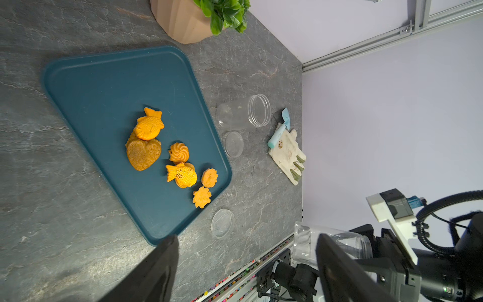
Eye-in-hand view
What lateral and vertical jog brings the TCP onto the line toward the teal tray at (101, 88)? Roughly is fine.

left: 210 millimeters / up: 50 millimeters

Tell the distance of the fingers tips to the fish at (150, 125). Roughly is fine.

253 millimeters

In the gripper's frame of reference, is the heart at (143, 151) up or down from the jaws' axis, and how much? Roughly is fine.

down: 36 millimeters

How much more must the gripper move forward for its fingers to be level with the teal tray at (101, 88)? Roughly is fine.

198 millimeters

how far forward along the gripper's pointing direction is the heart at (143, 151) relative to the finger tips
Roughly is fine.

175 millimeters

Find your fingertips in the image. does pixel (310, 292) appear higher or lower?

lower

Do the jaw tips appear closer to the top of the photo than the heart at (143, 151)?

no

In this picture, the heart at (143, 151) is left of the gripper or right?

left

